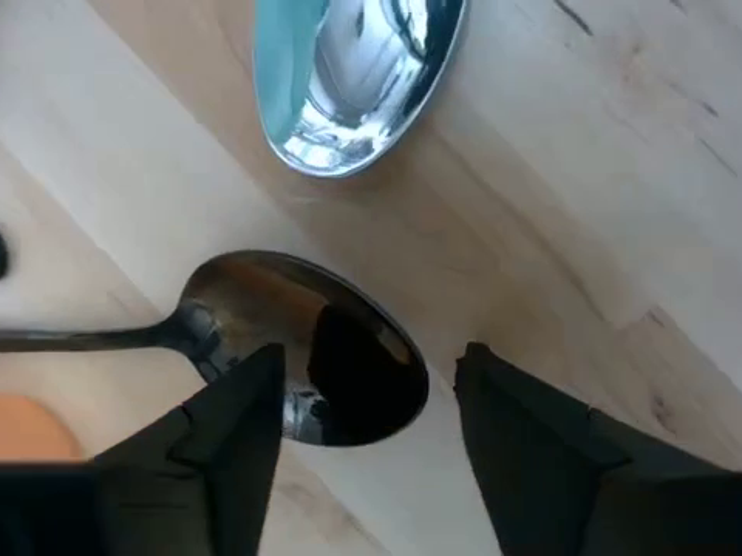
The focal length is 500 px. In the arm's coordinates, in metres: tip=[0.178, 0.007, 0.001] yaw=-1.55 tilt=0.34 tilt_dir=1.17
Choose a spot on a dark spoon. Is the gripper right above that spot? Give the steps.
Dark spoon: at (317, 363)
Spot straight below the gripper: (371, 366)
Error right in the image ≈ -0.010 m
Error up in the image ≈ 0.002 m
Image right, in the arm's axes = (cos(yaw), sin(yaw)) = (cos(-1.55), sin(-1.55)) = (0.021, -1.000)
Image up, in the arm's axes = (-sin(yaw), cos(yaw)) = (1.000, 0.021)
Move = error right × image right + error up × image up = -0.010 × (0.021, -1.000) + 0.002 × (1.000, 0.021) = (0.002, 0.010) m
New position = tip + move = (0.178, 0.007) + (0.002, 0.010) = (0.180, 0.017) m
Distance to move = √(0.002² + 0.010²) = 0.010 m
Lined up (within 0.02 m)? 0.010 < 0.02, so yes
